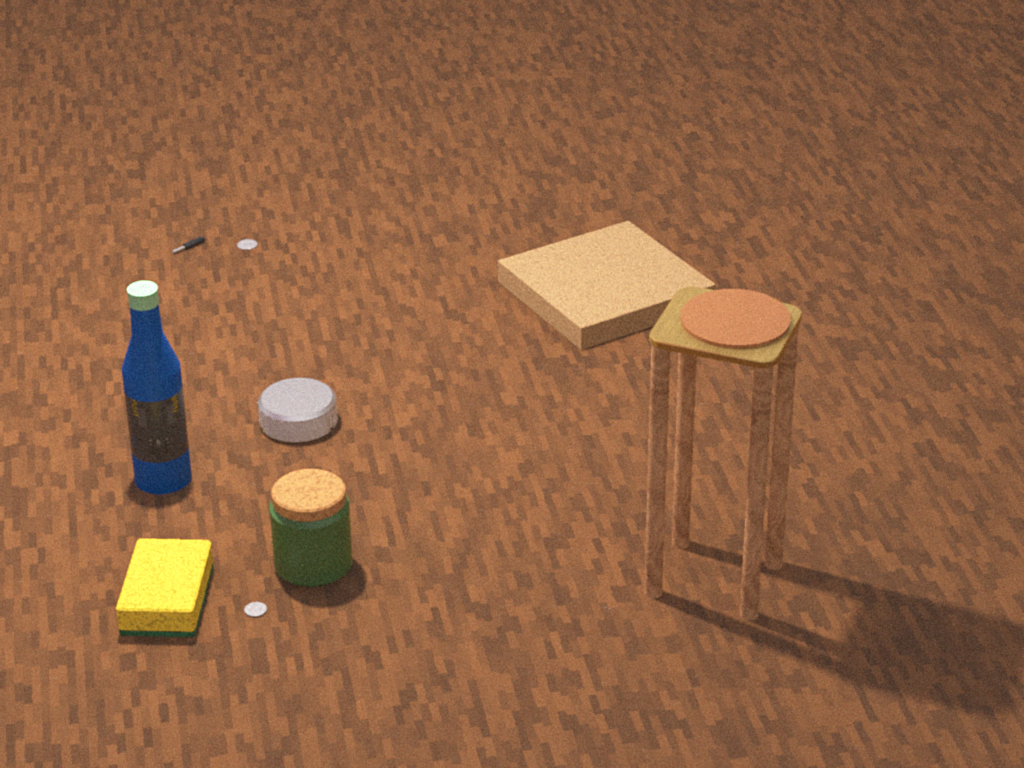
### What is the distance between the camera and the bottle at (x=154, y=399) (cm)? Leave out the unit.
232

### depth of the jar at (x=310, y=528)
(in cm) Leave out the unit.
220

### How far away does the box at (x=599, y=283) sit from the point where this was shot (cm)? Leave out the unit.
268

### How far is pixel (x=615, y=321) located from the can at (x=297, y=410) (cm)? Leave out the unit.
40

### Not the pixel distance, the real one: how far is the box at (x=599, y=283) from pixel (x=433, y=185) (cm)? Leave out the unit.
37

